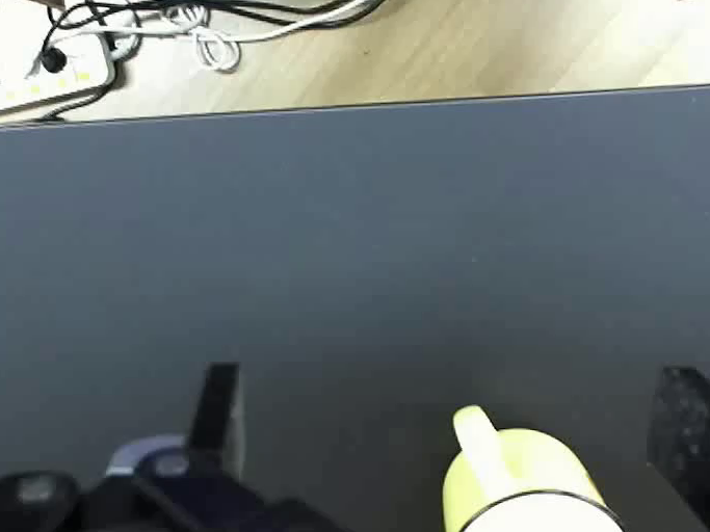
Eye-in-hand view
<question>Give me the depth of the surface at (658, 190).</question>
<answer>roughly 42.5 centimeters</answer>
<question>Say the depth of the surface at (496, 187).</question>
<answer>roughly 42.6 centimeters</answer>
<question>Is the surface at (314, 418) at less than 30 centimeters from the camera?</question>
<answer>no</answer>
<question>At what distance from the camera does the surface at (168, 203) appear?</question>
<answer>roughly 43.2 centimeters</answer>
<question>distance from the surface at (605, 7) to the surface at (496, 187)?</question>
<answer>roughly 93.2 centimeters</answer>
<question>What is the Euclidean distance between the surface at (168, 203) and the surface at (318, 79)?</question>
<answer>roughly 87.3 centimeters</answer>
